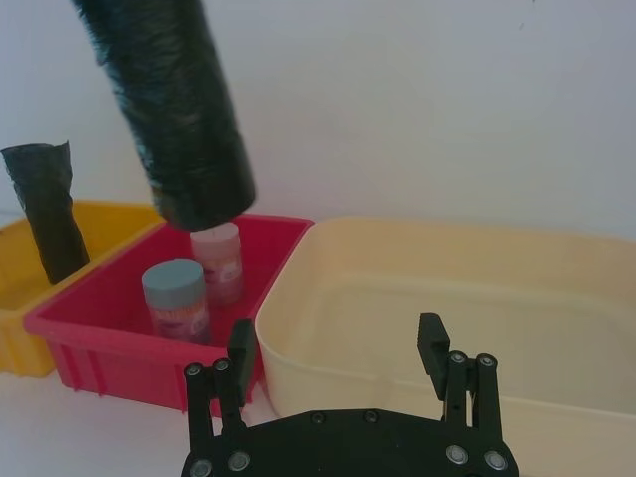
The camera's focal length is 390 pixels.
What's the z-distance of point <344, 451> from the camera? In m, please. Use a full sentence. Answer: The estimated depth of point <344, 451> from the camera is 0.102 m.
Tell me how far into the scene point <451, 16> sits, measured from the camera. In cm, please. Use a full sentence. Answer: In camera coordinates, point <451, 16> has a depth of 38.6 cm.
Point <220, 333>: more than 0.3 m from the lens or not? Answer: yes
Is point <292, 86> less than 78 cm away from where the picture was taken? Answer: yes
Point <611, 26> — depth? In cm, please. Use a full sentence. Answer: Point <611, 26> appears at a camera distance of 35.4 cm.
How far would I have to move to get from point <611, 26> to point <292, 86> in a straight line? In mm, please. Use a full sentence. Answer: The distance from point <611, 26> to point <292, 86> is 315 mm.
